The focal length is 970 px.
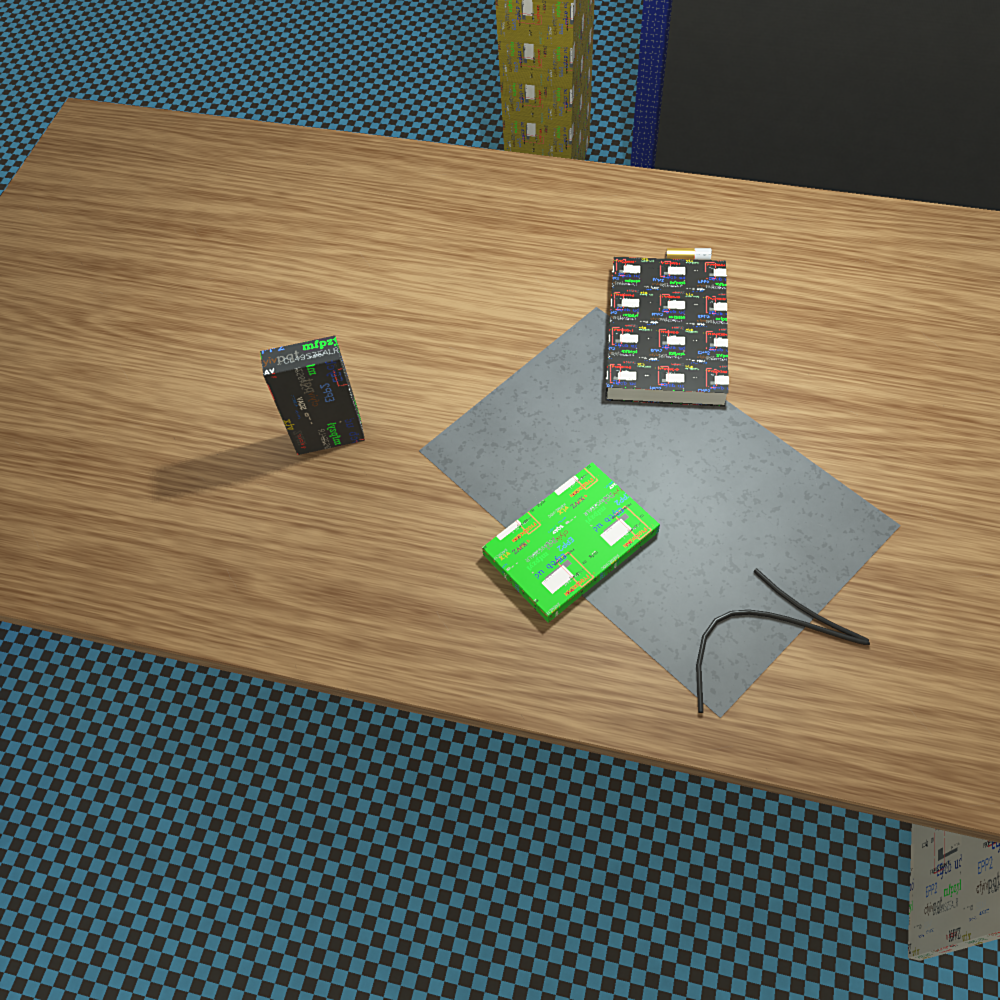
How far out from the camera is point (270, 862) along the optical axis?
1860 mm

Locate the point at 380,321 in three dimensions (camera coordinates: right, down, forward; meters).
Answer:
(-0.175, -0.262, 1.419)

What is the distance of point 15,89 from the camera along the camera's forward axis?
10.135ft

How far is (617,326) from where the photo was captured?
1.35 metres

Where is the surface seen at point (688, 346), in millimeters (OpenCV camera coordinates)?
(258, -210, 1326)

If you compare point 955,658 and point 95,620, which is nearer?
point 955,658

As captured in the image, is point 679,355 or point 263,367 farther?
point 679,355

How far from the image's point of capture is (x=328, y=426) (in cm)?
126.9

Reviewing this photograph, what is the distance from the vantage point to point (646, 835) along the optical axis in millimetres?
1848

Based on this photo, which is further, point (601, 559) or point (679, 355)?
point (679, 355)

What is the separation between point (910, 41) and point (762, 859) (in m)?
1.67

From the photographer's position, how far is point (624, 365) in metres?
1.32

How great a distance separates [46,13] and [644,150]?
2.20 metres

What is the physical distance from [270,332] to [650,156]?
4.814 feet

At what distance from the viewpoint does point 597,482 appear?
1236mm

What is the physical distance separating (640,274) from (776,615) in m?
0.54

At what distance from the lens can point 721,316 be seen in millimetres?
1349
